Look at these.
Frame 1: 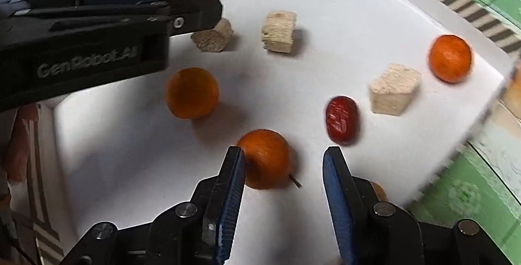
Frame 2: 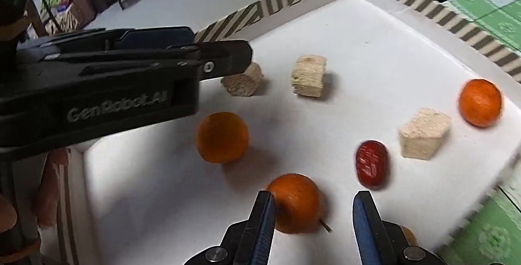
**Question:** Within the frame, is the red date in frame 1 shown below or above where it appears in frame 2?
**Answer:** above

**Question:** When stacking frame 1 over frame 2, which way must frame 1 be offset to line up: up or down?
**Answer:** down

